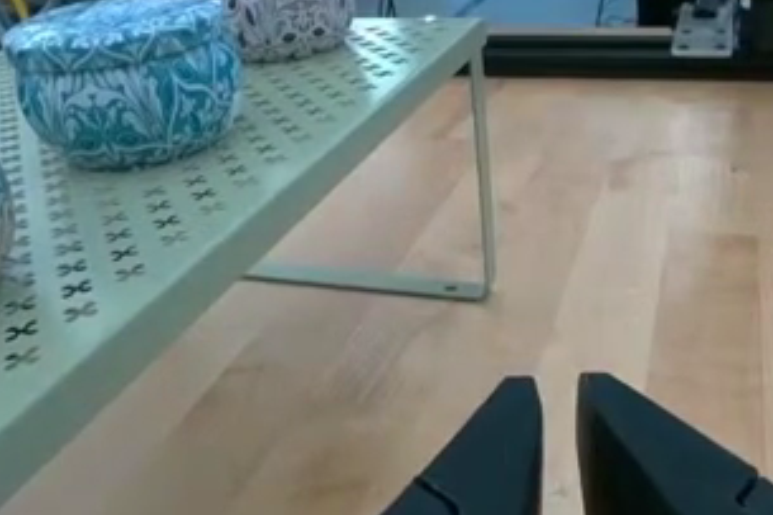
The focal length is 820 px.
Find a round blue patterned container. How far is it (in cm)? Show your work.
Position in the image: (125, 62)
Edges: (20, 105), (238, 58)
Size in the image = sqrt((238 - 20)^2 + (105 - 58)^2) = 223 px
Physical size ≈ 5.9 cm
Depth = focal length * physical size / size in the image = 820 * 5.9 / 223 = 21.7 cm
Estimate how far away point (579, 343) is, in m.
0.37
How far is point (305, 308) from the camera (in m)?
0.42
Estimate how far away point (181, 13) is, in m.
0.22
